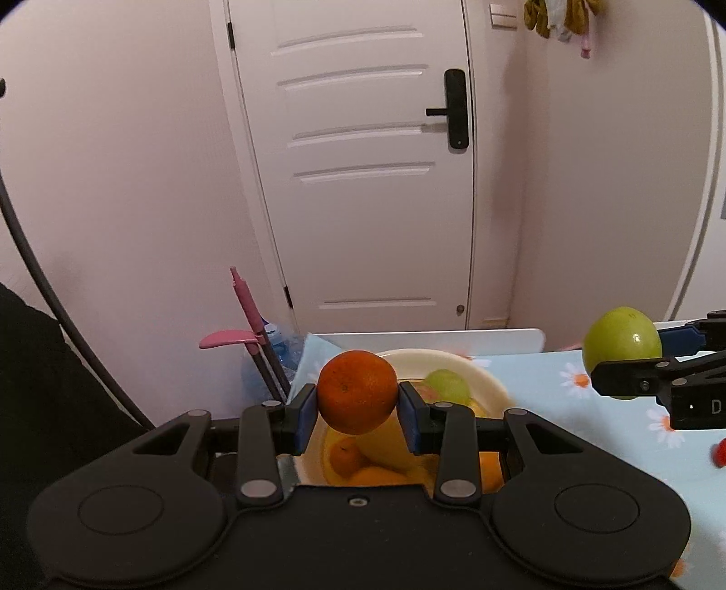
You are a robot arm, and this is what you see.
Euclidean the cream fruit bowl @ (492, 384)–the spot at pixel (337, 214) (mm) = 1024
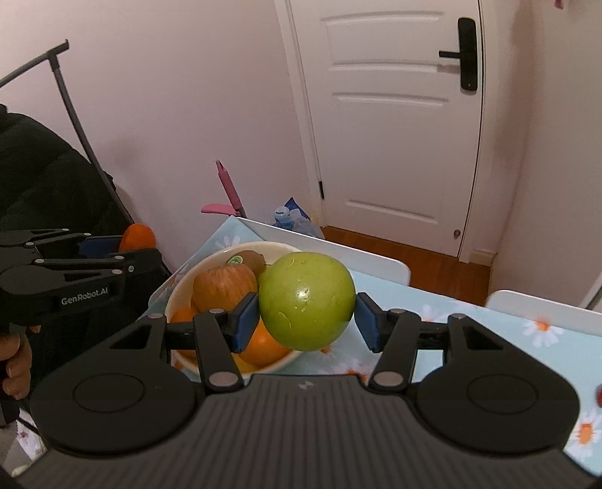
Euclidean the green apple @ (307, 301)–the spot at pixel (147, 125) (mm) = 804
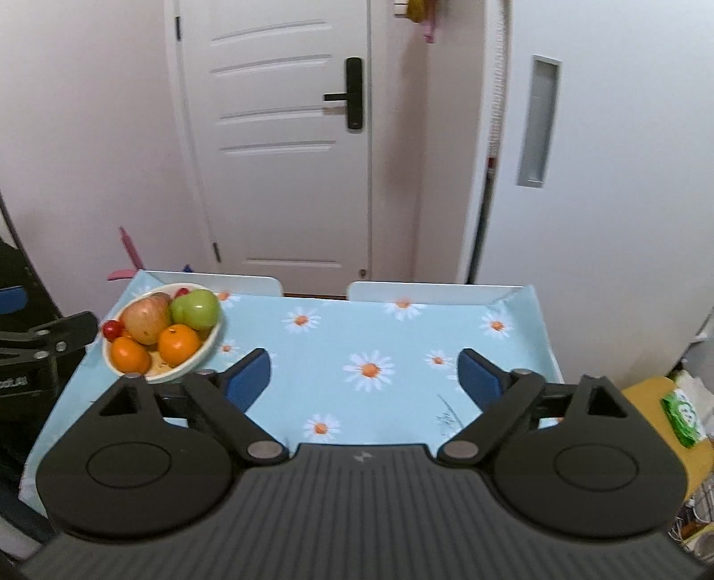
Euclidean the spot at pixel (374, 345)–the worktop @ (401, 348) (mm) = 37
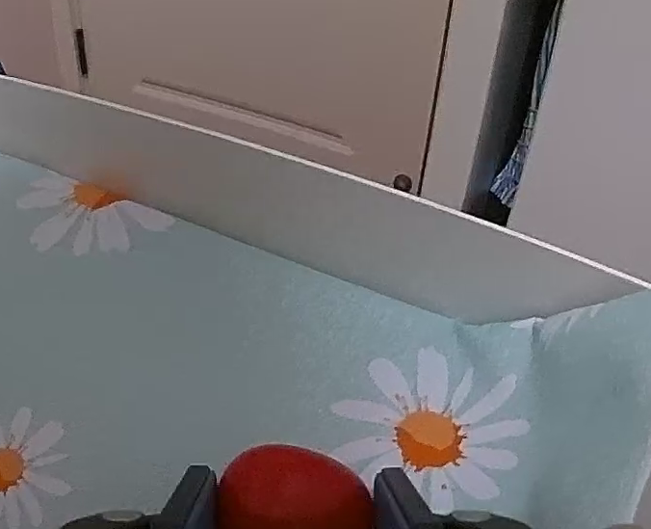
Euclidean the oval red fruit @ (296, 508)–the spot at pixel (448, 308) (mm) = 97
